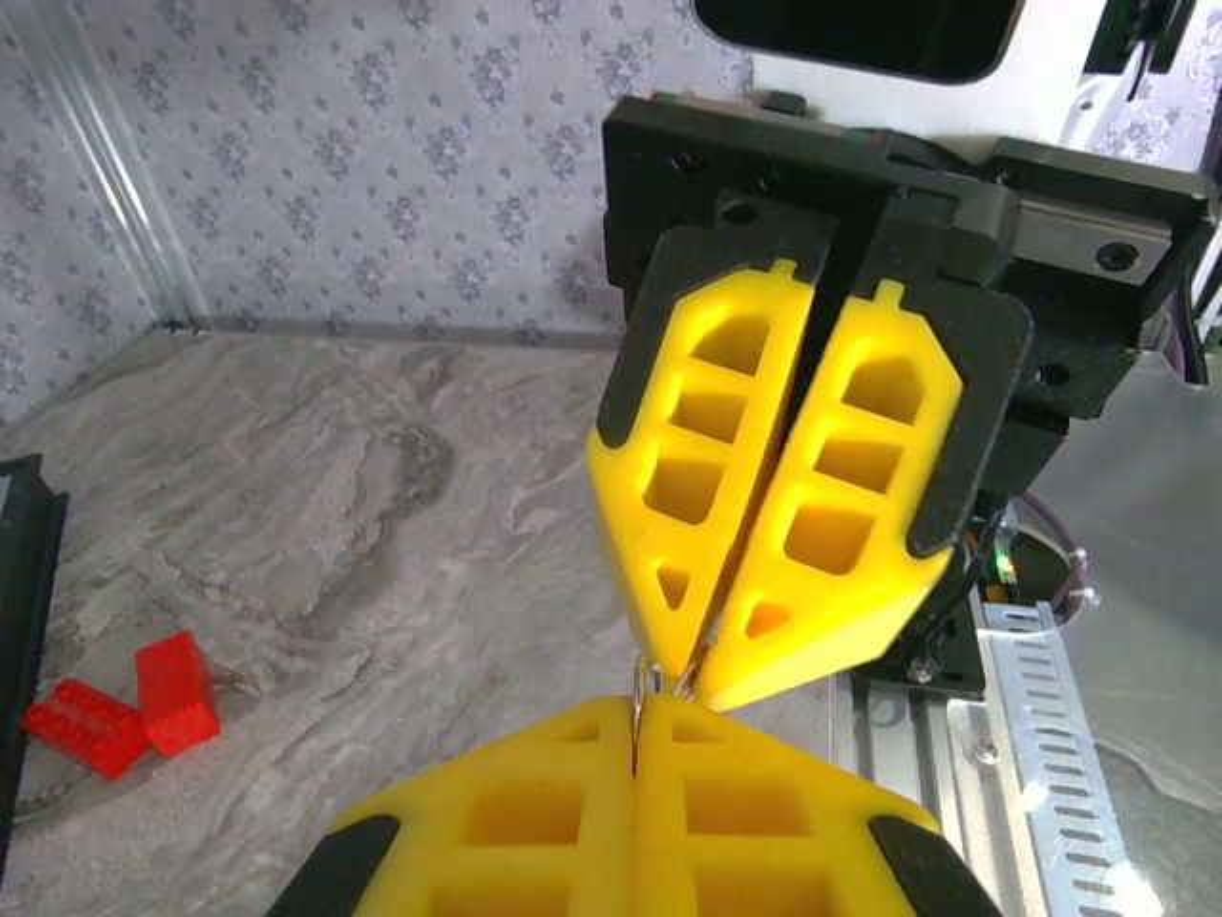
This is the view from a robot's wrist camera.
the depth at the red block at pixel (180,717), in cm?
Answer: 39.4
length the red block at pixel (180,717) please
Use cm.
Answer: 6.2
